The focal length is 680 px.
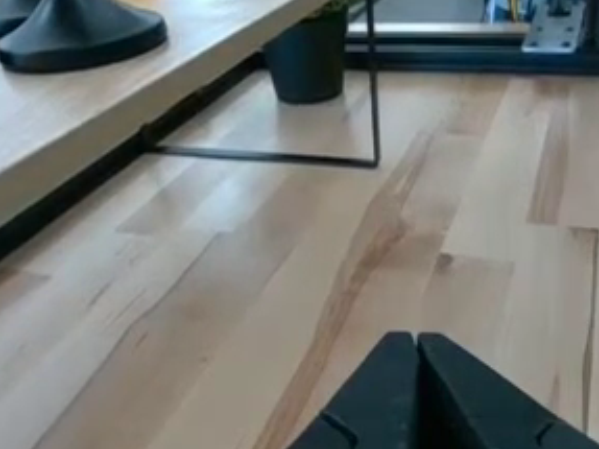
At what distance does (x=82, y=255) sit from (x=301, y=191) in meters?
0.152

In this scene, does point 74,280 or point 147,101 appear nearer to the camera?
point 147,101

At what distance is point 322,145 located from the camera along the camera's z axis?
0.550 metres

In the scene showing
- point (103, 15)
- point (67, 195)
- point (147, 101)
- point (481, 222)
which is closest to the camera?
point (147, 101)

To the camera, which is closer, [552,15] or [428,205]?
[428,205]

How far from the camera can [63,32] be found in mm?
271

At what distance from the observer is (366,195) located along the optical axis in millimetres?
465

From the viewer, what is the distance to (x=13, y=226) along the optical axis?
0.463 metres

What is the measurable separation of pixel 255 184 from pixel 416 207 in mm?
124

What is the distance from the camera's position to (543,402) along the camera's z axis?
0.282 m

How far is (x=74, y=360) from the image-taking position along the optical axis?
35.0cm

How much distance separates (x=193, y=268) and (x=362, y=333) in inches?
4.86

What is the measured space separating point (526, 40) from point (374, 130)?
0.734ft

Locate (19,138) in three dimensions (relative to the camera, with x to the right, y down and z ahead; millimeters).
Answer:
(-83, -25, 209)

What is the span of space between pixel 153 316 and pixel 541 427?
1.059ft

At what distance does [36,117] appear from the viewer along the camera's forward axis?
0.739ft

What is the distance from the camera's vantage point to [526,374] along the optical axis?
297 millimetres

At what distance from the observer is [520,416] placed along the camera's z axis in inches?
2.86

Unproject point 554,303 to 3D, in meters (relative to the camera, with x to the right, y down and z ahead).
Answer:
(0.131, 0.041, 0.337)

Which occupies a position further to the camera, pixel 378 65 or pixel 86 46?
pixel 378 65

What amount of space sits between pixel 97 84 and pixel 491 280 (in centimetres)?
22.4

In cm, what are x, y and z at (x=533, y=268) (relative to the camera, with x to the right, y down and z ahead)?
(13.0, 2.4, 36.6)

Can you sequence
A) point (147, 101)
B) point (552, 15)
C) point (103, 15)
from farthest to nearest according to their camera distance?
point (552, 15), point (103, 15), point (147, 101)
